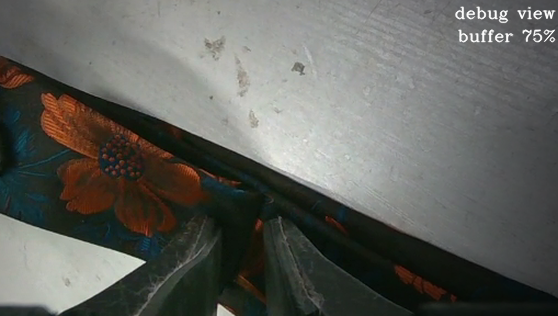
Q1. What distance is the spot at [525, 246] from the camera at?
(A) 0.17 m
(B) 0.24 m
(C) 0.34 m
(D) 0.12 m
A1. D

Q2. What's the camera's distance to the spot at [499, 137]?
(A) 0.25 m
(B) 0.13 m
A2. B

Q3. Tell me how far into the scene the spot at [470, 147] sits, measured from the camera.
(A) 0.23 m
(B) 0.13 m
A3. B

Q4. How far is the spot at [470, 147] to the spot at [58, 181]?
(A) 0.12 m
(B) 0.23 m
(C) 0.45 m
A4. A

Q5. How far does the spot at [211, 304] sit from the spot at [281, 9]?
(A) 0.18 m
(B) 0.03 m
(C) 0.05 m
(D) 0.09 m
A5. D

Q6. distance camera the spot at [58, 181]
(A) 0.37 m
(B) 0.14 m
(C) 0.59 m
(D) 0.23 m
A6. B

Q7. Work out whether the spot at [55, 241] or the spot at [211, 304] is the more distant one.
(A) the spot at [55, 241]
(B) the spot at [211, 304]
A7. A

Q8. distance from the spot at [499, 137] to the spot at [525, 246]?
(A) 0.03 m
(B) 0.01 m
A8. A

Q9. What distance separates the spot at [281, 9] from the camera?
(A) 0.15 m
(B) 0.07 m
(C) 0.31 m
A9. A

